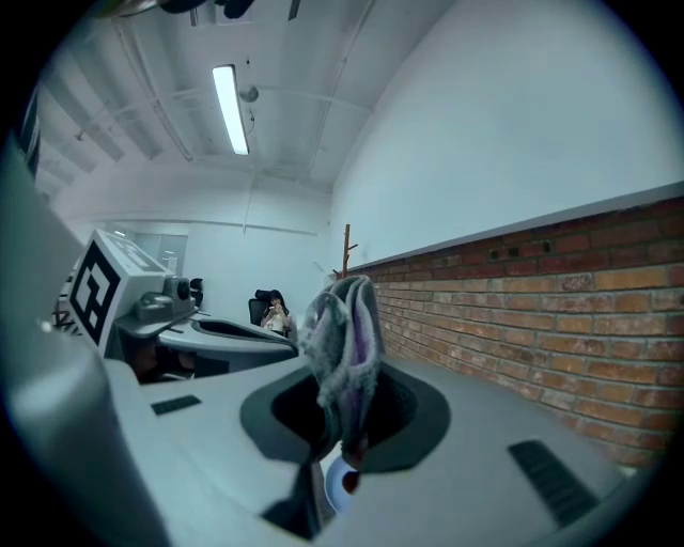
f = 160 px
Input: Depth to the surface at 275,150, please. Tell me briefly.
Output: Roughly 2.07 metres.
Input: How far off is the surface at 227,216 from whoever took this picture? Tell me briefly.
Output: Roughly 2.30 metres from the viewpoint.
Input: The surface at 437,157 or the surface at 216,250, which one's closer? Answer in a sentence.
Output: The nearer one is the surface at 437,157.
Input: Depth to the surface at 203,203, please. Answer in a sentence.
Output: The surface at 203,203 sits about 2.15 metres away.
